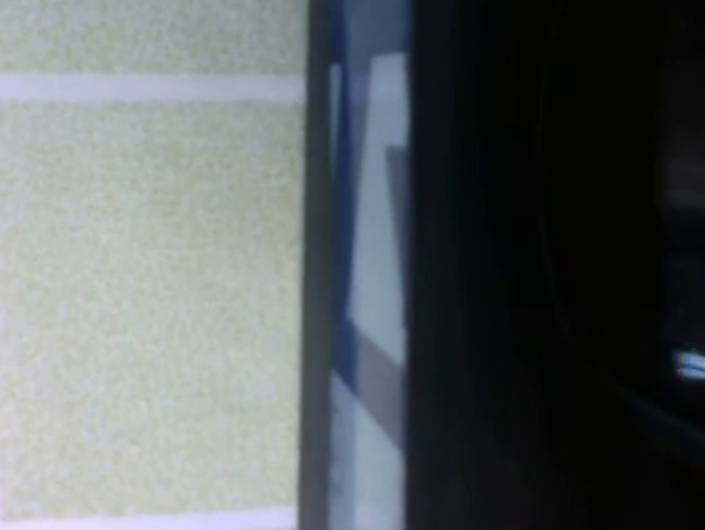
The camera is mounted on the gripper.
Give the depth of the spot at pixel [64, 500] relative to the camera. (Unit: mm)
127
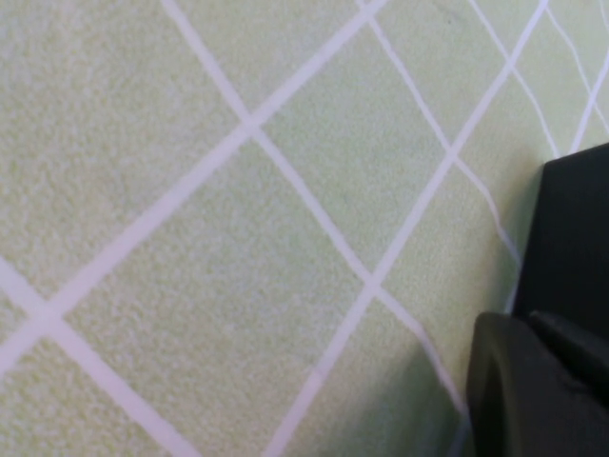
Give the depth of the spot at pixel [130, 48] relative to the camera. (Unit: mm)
86
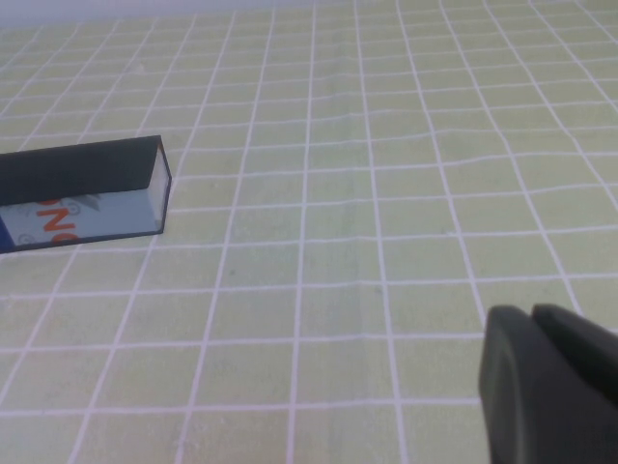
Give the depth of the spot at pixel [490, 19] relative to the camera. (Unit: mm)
665
